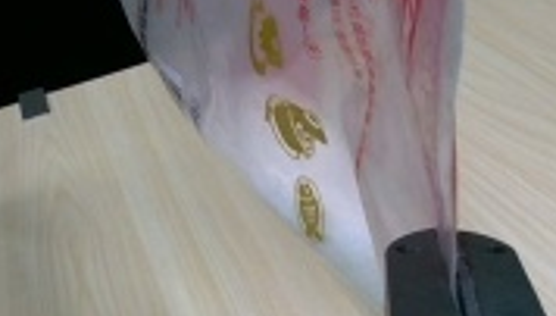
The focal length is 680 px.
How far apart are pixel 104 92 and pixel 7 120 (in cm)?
7.5

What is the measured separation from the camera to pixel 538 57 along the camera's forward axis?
0.496m

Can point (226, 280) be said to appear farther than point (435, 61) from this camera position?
Yes

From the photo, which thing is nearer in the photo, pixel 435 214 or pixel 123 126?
pixel 435 214

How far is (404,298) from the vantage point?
86 millimetres

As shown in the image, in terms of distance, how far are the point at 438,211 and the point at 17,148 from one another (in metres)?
0.477

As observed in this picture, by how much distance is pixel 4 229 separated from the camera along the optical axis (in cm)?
44.8

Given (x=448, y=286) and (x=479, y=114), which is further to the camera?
(x=479, y=114)

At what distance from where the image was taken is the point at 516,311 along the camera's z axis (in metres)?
0.081

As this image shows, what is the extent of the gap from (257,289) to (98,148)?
205 millimetres

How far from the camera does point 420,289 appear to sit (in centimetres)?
8.8

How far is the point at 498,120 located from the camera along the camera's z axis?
44.0 cm

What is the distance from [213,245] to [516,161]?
0.613 feet

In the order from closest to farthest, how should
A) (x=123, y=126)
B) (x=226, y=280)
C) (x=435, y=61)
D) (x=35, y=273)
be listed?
(x=435, y=61) → (x=226, y=280) → (x=35, y=273) → (x=123, y=126)

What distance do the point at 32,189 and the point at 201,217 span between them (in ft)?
0.435

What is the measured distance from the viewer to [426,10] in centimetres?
8.7

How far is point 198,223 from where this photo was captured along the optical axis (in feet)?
1.358

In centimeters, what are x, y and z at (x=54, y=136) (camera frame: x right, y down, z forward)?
(-16.2, -1.4, 53.9)

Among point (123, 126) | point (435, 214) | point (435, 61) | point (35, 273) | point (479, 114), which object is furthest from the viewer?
point (123, 126)

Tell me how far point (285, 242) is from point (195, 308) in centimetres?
6.3

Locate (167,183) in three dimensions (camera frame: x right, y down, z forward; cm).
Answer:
(-6.9, 1.7, 45.6)

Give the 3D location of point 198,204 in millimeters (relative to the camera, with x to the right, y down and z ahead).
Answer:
(-47, 29, 428)

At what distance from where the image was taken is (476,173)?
0.398 metres
